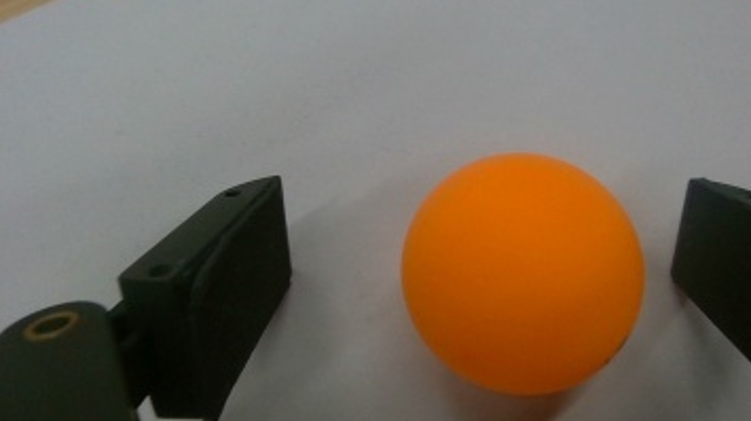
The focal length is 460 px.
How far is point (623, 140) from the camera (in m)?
0.116
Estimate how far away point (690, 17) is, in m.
0.135
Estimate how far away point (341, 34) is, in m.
0.132
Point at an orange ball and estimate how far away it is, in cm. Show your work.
Location: (523, 276)
Endpoints: (436, 187), (608, 359)
Span in the image = sqrt((608 - 436)^2 + (359 - 187)^2) = 243 px
True span ≈ 3.8 cm
Distance from the camera = focal length * true span / span in the image = 460 * 3.8 / 243 = 7.2 cm
